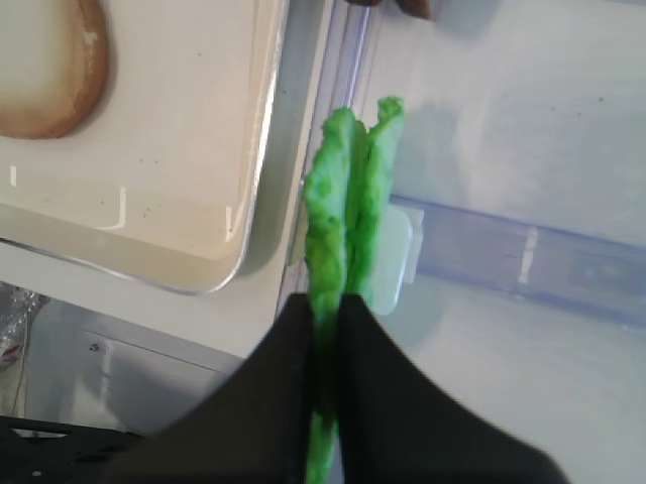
What depth does the camera see point x=425, y=81 at? Tell me briefly. 0.214 m from the camera.
Point x=223, y=207 closer than 0.1 m to the lens? no
Give me the direct distance from point x=54, y=177 to point x=154, y=111. Answer in a sentence. That's roughly 0.070 m.
What's the distance to point x=54, y=177 from the camera position? Tell me briefly. Somewhere near 0.262 m.
ok so point x=154, y=111 and point x=48, y=334, which one is further away from the camera in this shot
Answer in a sentence. Point x=48, y=334 is further.
Please identify which of point x=54, y=261 and point x=353, y=146 is nearest the camera. Tell me briefly. Point x=353, y=146, I think.
How distant is point x=425, y=81 from point x=223, y=207? Answer in a sentence. It's about 0.112 m.
